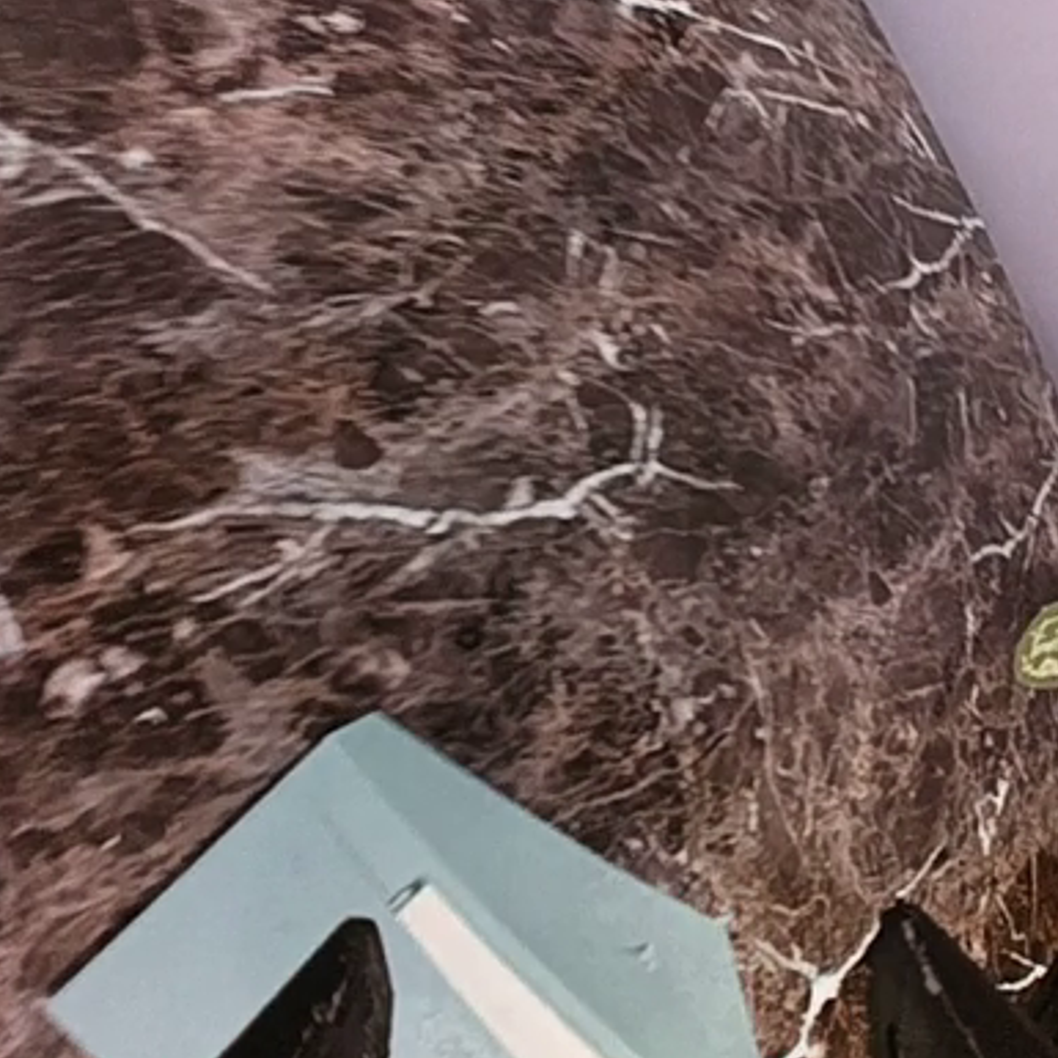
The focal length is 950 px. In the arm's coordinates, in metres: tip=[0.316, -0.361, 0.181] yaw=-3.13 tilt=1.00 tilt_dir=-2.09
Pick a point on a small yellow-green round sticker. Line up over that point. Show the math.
Small yellow-green round sticker: pixel (1048, 660)
Spot straight below the gripper: (228, 872)
Error right in the image ~ 0.201 m
Error up in the image ~ 0.059 m
Image right, in the arm's axes = (cos(yaw), sin(yaw)) = (cos(-3.13), sin(-3.13)) = (-1.000, -0.012)
Image up, in the arm's axes = (-sin(yaw), cos(yaw)) = (0.012, -1.000)
Move = error right * image right + error up * image up = 0.201 * (-1.000, -0.012) + 0.059 * (0.012, -1.000) = (-0.200, -0.061) m
Target = tip + move = (0.316, -0.361) + (-0.200, -0.061) = (0.116, -0.422) m
Length of the move = sqrt((-0.200)**2 + (-0.061)**2) = 0.209 m
Already lined up (within 0.02 m)? 0.209 >= 0.02, so no
